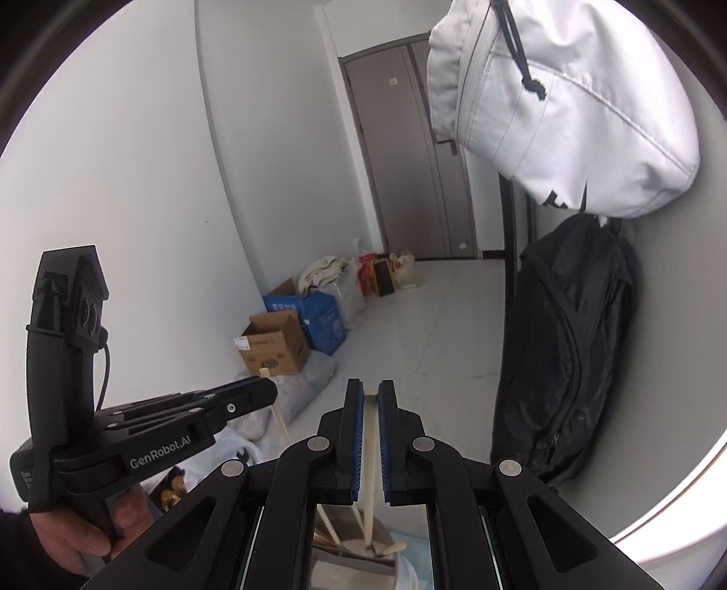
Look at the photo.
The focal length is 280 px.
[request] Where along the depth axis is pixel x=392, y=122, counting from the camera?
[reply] roughly 6.3 feet
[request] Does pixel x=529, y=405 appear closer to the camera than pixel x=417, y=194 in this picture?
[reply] yes
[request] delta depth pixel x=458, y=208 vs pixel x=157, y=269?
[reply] roughly 4.2 feet
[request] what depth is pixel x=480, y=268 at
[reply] roughly 6.8 feet
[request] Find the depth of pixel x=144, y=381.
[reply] roughly 2.5 feet
